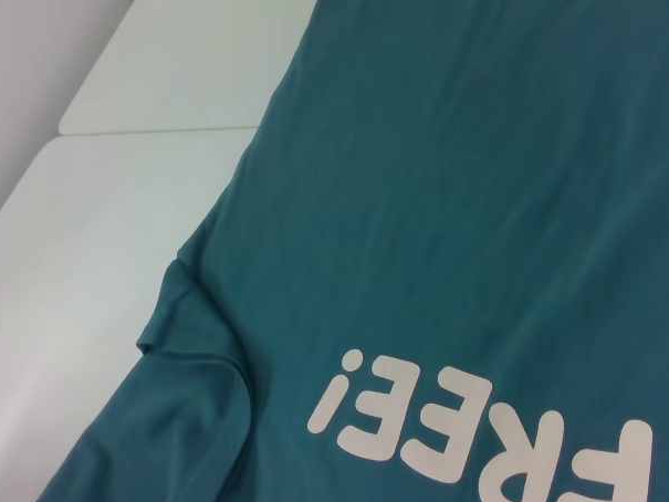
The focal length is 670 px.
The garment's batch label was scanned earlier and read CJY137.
Estimate how far from the lens the spot at (602,261) is. Reply in plain English.
The image puts the spot at (602,261) at a depth of 32.1 cm.
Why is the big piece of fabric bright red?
It isn't red; the fabric is a dark teal colour.
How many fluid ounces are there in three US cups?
Three US cups make 24 US fluid ounces.
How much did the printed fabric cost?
Can't tell from the photo.
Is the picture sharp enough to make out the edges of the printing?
Yes, the edges of the pale printing are reasonably clear, though the image is a little soft.
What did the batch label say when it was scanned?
CJY137
